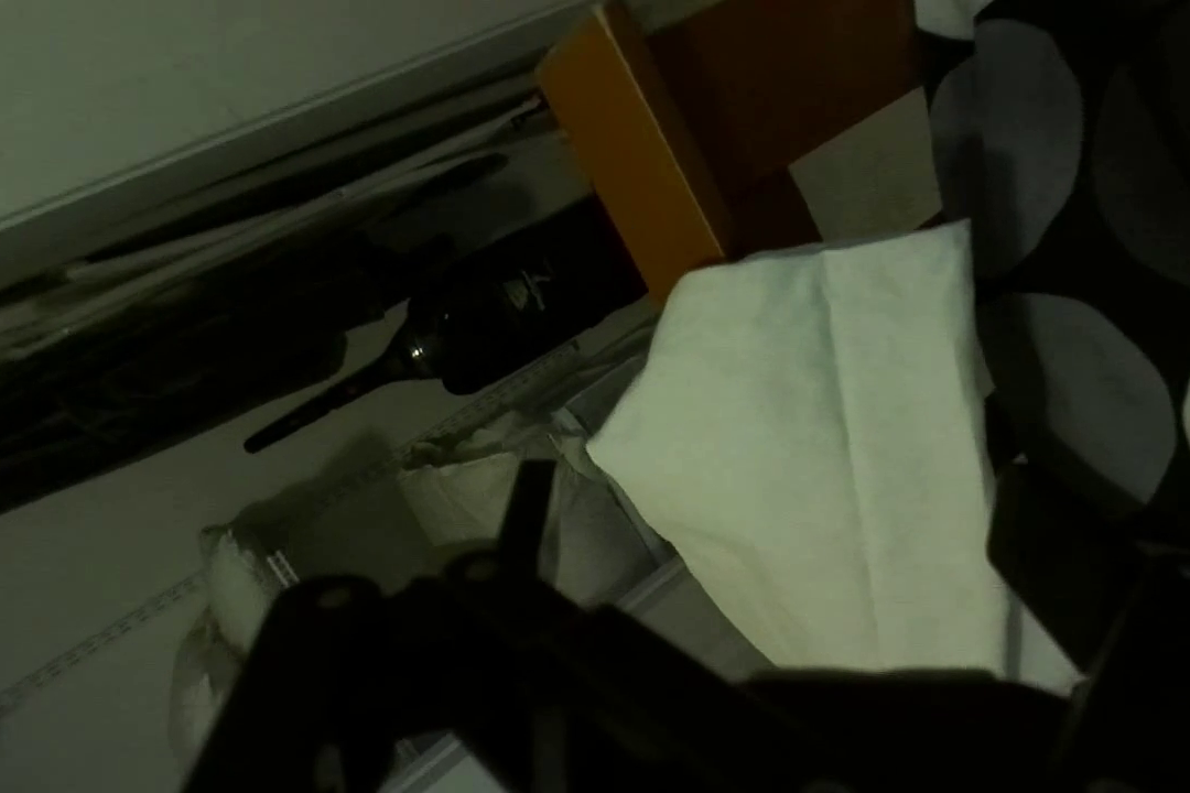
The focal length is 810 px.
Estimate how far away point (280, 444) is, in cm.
168.0
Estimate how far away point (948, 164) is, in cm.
38.4
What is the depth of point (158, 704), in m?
1.564
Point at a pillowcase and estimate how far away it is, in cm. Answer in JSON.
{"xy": [822, 408], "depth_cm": 30.1}
